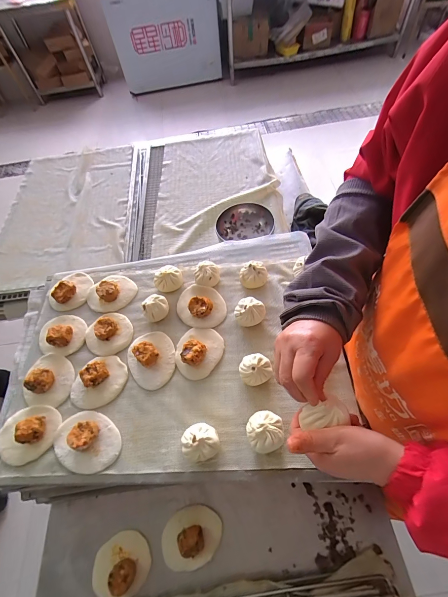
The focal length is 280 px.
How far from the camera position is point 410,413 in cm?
30.2

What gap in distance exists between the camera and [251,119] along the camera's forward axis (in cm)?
240.1

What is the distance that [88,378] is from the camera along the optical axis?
48.5 cm

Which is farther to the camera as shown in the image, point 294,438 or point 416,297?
point 294,438

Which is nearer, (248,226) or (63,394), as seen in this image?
(63,394)

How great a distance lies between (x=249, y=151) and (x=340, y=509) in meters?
0.942

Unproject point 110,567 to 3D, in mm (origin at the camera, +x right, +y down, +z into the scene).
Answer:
(-189, 447, 468)

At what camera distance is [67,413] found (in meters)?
0.492

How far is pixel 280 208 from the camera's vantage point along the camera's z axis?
0.801 meters

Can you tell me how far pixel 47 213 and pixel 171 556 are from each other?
3.066 ft

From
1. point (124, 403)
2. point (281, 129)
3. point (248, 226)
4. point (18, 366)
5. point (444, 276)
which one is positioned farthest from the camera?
point (281, 129)

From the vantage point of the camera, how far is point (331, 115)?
90.60 inches

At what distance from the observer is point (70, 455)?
1.464 feet

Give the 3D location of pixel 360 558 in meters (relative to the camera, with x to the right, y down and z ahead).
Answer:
(0.218, 0.414, 0.448)

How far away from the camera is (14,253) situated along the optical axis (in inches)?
31.17

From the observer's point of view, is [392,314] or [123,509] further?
[123,509]

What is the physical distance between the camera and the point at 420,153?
0.255 meters

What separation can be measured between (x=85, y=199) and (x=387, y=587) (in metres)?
1.114

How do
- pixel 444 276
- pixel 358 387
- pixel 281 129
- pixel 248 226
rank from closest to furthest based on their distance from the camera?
1. pixel 444 276
2. pixel 358 387
3. pixel 248 226
4. pixel 281 129

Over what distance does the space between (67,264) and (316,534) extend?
2.665 feet

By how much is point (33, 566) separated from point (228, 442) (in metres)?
1.629

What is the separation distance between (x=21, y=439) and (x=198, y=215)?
631 millimetres

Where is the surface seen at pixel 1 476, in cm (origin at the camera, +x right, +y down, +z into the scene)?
(-34.9, 28.0, 44.1)
